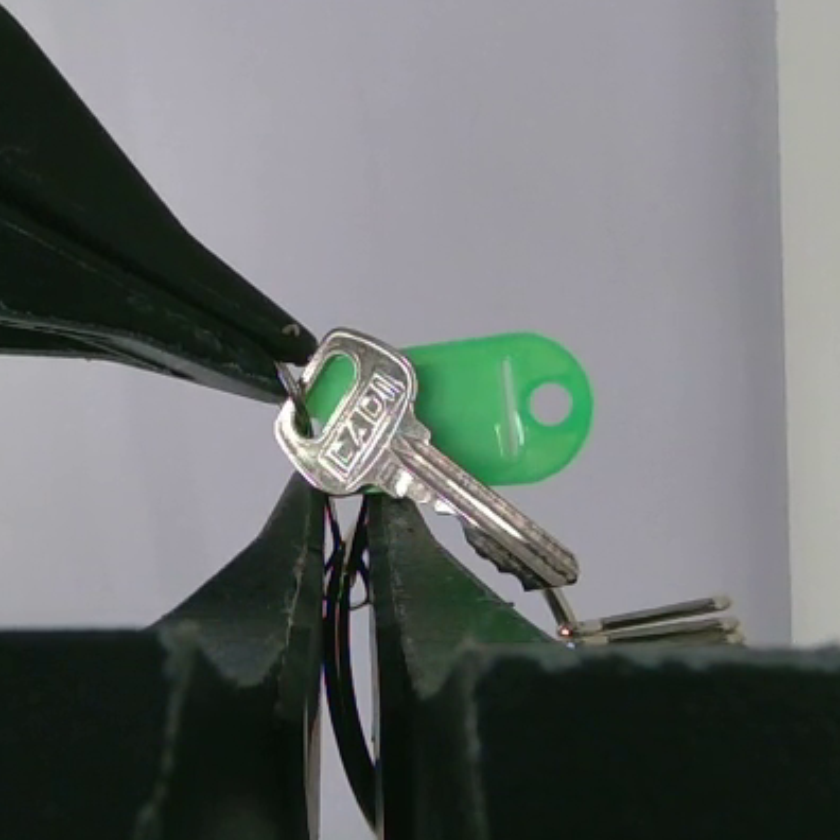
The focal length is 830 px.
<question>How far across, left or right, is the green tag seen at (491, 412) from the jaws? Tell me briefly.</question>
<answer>Roughly 0.021 m to the right for the green tag seen at (491, 412).</answer>
